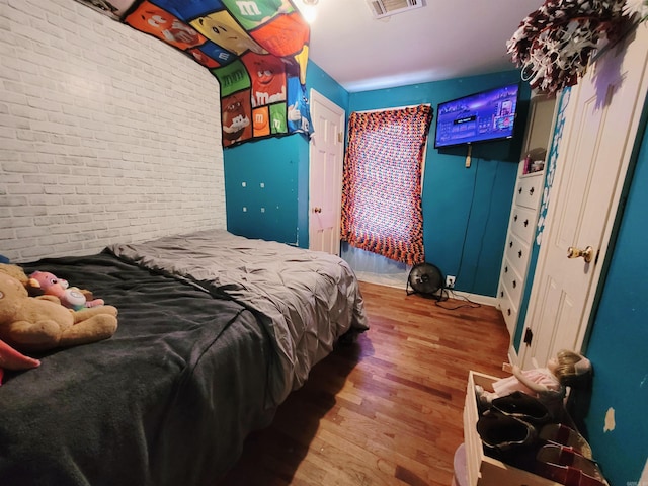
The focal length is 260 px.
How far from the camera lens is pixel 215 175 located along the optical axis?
2807 mm

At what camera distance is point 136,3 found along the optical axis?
1732mm

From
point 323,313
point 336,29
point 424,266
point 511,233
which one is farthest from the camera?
point 424,266

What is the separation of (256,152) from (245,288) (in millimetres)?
1872

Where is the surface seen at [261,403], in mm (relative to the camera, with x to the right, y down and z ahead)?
(-270, 697, 1112)

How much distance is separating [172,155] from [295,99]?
1.24 m

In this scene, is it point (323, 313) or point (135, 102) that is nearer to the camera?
point (323, 313)

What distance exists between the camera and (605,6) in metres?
0.89

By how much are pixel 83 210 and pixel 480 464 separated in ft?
8.41

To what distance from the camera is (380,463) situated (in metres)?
1.20

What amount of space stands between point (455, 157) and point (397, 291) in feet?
5.62

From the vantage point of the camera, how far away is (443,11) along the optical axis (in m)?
1.78

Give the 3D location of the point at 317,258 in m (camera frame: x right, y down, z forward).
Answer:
(-0.05, 0.11, 1.85)

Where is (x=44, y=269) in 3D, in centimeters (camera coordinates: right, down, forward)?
(-151, 14, 138)

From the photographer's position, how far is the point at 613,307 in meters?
0.88

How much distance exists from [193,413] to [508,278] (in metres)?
2.76

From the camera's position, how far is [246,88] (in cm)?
255

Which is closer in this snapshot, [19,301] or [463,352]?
[19,301]

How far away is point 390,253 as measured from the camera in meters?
3.31

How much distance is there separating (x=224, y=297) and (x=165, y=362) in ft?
1.42

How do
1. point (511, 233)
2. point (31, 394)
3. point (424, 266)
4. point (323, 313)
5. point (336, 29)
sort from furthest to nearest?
1. point (424, 266)
2. point (511, 233)
3. point (336, 29)
4. point (323, 313)
5. point (31, 394)

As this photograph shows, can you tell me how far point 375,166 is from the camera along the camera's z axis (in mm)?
3213

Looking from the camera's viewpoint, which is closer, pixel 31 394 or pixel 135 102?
pixel 31 394
